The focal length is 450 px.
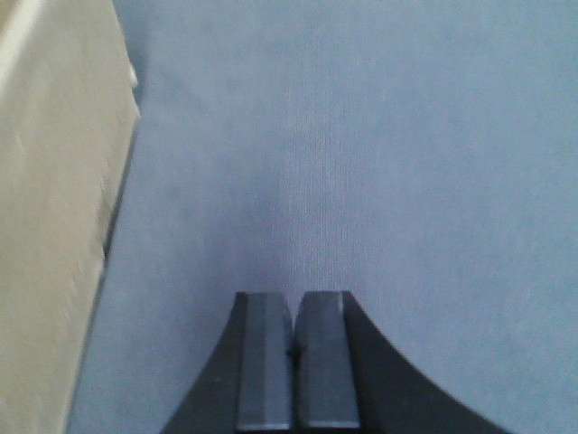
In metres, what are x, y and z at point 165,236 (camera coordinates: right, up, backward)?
(-0.102, -0.029, -0.372)

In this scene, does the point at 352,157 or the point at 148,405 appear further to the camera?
the point at 352,157

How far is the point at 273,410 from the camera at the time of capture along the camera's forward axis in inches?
2.89

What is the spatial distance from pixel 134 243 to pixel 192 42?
9.42 inches

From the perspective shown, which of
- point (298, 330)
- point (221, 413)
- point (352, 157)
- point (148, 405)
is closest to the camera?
point (221, 413)

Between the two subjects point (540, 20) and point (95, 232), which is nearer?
point (95, 232)

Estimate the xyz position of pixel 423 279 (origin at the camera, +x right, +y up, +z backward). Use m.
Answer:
(0.113, -0.066, -0.379)

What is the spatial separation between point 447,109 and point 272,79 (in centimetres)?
18.6

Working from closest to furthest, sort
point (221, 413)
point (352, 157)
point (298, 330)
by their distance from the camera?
1. point (221, 413)
2. point (298, 330)
3. point (352, 157)

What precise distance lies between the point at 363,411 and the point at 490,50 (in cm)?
53.5

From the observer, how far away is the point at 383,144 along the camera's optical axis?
44.1 centimetres

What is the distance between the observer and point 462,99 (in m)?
0.481

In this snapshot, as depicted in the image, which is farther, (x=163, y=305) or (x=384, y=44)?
(x=384, y=44)

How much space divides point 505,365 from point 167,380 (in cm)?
24.7

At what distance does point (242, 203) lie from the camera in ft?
1.283

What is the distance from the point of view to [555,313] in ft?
1.218

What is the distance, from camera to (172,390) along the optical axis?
316mm

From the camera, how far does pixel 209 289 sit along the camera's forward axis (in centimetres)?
35.2

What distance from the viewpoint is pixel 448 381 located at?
0.335m

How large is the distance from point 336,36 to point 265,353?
0.482 metres

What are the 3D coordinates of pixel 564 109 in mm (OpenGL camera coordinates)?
(293, 98, -482)

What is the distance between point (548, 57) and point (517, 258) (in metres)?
0.265

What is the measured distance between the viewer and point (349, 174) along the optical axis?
16.66 inches
